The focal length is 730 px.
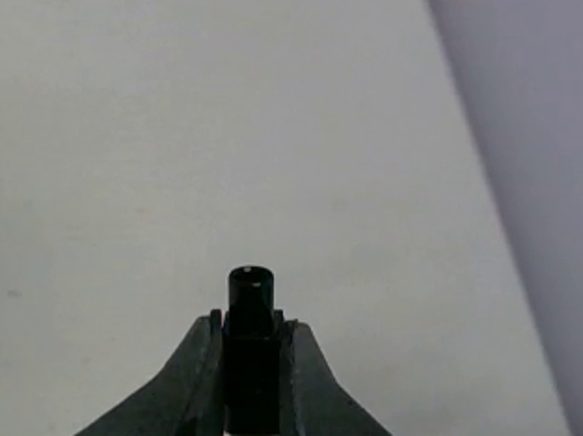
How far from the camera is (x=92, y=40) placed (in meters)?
0.50

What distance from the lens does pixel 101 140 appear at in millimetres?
477

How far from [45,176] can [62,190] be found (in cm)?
1.3

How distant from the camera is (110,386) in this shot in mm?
423

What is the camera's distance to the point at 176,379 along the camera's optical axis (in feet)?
0.35

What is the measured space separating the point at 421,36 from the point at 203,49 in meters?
0.37

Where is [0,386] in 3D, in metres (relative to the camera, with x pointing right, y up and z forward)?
(-0.152, -0.088, 0.376)

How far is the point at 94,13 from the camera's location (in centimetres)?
50.9

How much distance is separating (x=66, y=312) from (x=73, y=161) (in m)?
0.10

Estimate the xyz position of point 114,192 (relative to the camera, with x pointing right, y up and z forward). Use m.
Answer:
(-0.114, 0.016, 0.470)

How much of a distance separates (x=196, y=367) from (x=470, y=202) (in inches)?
29.14

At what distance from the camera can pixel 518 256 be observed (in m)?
0.91

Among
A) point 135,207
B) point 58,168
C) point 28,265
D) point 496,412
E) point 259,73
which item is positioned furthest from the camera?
point 496,412

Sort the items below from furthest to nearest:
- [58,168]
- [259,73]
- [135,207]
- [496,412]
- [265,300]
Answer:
[496,412] > [259,73] > [135,207] > [58,168] > [265,300]

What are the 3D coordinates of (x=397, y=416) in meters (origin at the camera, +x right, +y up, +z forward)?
(0.089, -0.166, 0.603)

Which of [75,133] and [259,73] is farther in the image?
[259,73]

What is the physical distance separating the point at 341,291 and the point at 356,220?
77 mm

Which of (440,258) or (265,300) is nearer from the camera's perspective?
(265,300)

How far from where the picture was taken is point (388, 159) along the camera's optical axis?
72.4cm

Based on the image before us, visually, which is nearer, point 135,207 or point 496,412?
point 135,207

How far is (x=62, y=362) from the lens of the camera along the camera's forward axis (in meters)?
0.41

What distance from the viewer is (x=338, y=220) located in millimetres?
632

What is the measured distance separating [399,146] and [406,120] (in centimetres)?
4.4
